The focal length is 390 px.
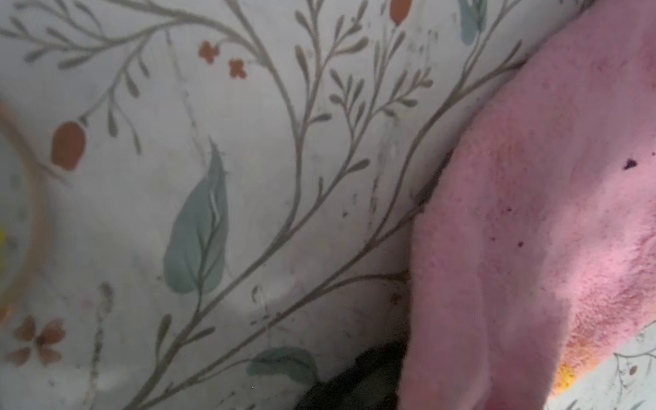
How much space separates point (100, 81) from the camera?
0.072m

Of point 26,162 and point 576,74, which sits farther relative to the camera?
point 576,74

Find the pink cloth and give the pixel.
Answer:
[570,186]

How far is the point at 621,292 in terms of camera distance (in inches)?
7.08

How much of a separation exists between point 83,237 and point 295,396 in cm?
7.1

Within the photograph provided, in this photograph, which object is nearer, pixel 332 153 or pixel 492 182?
pixel 332 153

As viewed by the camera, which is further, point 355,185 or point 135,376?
point 355,185

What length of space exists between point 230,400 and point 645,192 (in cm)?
16.8

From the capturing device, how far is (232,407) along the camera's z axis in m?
0.099

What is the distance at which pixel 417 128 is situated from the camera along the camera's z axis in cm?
11.8

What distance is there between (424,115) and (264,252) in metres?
0.059

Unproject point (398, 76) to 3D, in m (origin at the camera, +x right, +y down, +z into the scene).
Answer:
(0.018, -0.031, 0.111)

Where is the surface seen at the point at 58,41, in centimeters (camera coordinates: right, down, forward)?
(-4.9, -2.7, 6.8)

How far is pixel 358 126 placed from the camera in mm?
107

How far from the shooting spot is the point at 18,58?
0.213ft

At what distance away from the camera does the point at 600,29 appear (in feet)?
0.467

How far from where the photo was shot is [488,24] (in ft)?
0.414
